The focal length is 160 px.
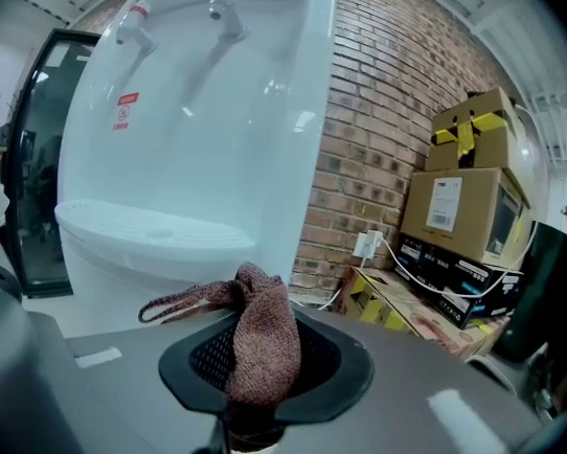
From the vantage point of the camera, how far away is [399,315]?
283 millimetres

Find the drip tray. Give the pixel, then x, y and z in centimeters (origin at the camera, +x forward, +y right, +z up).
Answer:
(152, 233), at (8.3, -8.5, -0.4)

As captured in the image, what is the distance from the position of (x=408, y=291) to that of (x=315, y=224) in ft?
1.222

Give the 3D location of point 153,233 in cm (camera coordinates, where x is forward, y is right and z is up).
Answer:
(8.3, -8.4, -0.4)

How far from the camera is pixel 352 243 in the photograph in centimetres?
55.3

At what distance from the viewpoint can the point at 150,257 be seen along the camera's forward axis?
7.0cm

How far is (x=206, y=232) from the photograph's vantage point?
10.7 cm

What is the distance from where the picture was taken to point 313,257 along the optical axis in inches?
22.01

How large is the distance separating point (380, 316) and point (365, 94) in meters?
0.705

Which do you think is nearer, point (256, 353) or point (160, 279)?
point (256, 353)

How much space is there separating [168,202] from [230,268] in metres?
0.083

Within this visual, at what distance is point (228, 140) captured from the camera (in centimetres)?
11.0

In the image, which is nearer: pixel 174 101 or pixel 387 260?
pixel 174 101

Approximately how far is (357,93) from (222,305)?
0.704 meters

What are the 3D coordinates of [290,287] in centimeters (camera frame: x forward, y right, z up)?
(58.0, 2.8, -22.8)

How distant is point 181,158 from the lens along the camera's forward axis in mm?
111

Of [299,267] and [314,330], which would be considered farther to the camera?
[299,267]

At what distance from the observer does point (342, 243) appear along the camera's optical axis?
55.2 centimetres
